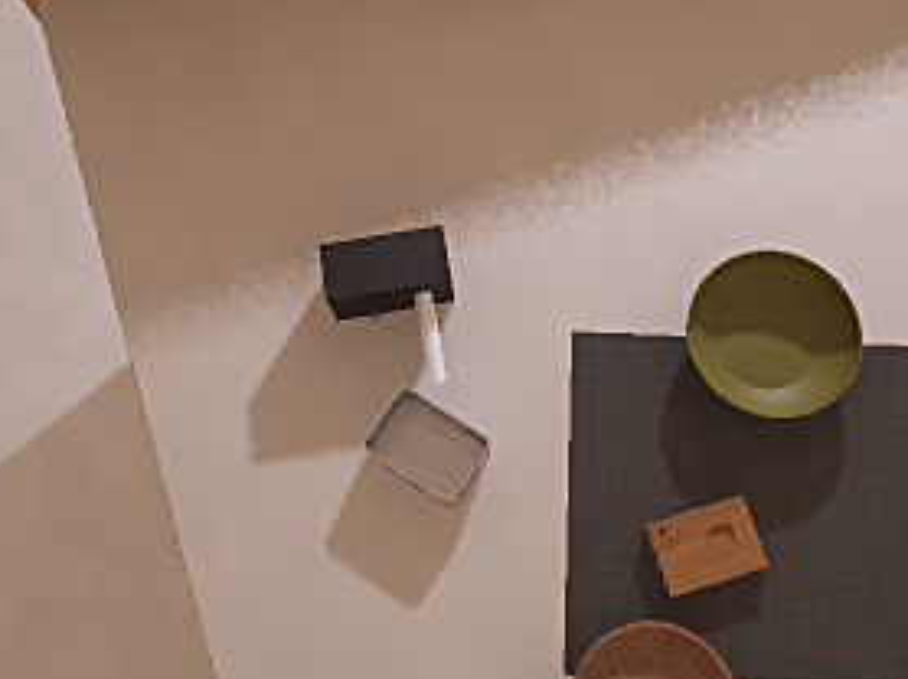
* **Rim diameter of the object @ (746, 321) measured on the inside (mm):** 128
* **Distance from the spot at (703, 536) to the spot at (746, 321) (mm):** 171
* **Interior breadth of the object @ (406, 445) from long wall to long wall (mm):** 53
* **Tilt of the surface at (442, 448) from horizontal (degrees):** 0
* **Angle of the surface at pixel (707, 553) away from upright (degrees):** 84
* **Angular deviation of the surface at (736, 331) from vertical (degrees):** 89
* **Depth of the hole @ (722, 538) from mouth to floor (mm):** 3
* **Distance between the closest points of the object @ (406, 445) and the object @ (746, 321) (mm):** 162
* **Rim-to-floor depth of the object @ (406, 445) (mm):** 30
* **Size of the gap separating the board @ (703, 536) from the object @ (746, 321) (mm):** 58
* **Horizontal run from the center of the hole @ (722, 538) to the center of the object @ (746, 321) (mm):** 155
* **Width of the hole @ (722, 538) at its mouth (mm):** 22
